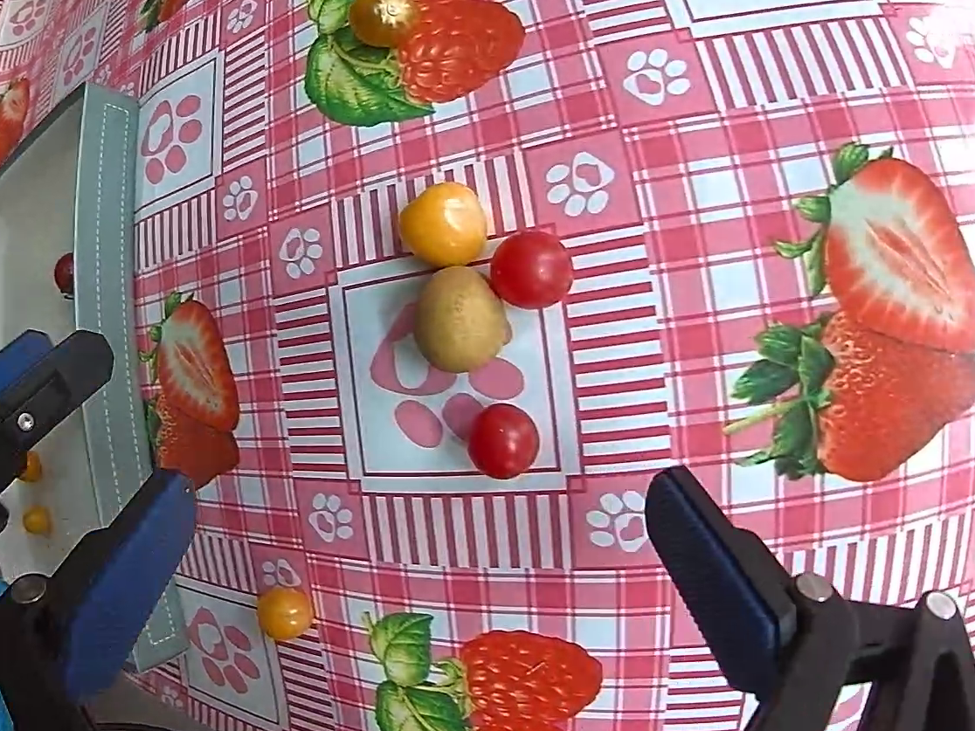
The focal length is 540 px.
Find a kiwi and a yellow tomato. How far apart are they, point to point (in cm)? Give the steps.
Kiwi: pixel (459, 325), depth ≈ 13.2 cm
Yellow tomato: pixel (444, 223), depth ≈ 14.0 cm
Offset across the image ≈ 2.7 cm
Depth offset = 14.0 - 13.2 = 0.8 cm
Distance = sqrt(offset across the image^2 + depth offset^2) = sqrt(2.7^2 + 0.8^2) = 2.8 cm
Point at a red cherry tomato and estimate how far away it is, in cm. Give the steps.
Pixel: (531, 265)
Edge pixels: (489, 269), (572, 269)
Size in the image = 572 - 489 = 83 px
Physical size ≈ 2.1 cm
Depth = focal length * physical size / size in the image = 540 * 2.1 / 83 = 13.7 cm
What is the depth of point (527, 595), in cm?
14.4
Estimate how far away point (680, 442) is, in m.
0.13
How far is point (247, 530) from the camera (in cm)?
19.5
